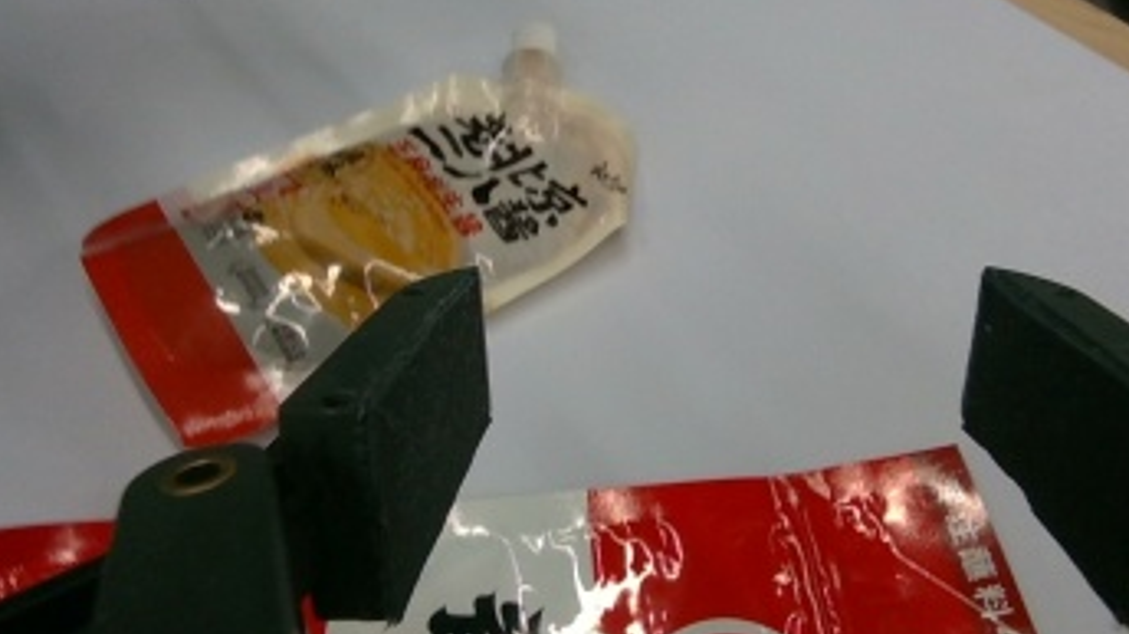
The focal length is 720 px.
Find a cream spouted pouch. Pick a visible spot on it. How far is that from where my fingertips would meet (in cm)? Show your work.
Where the fingertips would meet: at (724, 307), depth ≈ 11.2 cm
Cream spouted pouch: at (474, 175), depth ≈ 23.0 cm
Forward = object depth - fingertip depth = 23.0 - 11.2 = 11.8 cm
Right of the fingertips ≈ -7.1 cm
Down from the fingertips ≈ -3.5 cm
Distance = sqrt(forward^2 + right^2 + down^2) = sqrt(11.8^2 + (-7.1)^2 + (-3.5)^2) = 14.2 cm
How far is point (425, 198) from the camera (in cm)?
21.3
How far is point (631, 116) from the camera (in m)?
0.273
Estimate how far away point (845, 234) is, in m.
0.249
